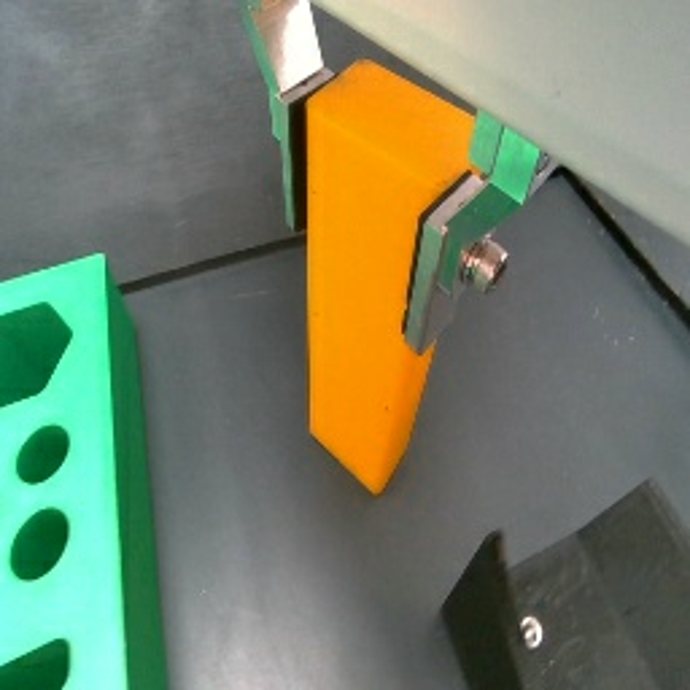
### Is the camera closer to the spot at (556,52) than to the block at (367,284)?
yes

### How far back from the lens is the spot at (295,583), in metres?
0.207m

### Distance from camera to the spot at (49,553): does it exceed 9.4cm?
yes

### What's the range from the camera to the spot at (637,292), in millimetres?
304mm

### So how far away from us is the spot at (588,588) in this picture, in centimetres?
20.1cm

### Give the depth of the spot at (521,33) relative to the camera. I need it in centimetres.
6.3cm

